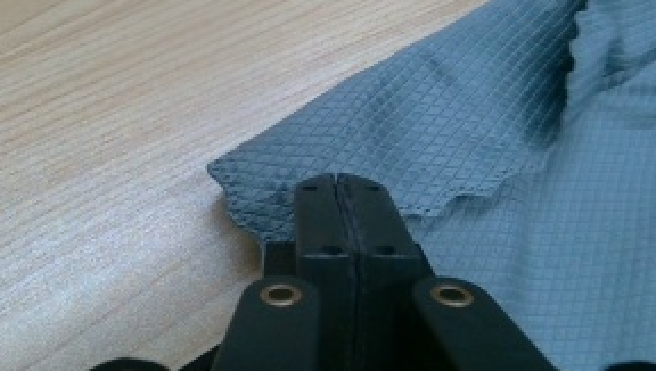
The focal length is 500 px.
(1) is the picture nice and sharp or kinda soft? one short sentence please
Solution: it's a bit soft and grainy, though the main shapes are still easy to make out.
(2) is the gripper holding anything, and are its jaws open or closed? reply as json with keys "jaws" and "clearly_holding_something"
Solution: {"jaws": "closed", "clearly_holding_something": false}
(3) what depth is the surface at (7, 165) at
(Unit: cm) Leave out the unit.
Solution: 11.9
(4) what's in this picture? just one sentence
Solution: a closed black gripper is positioned over a blue-grey cloth with a grid texture and scalloped edges, lying on a light wood-grain surface.
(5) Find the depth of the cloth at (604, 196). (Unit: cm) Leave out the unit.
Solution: 14.9
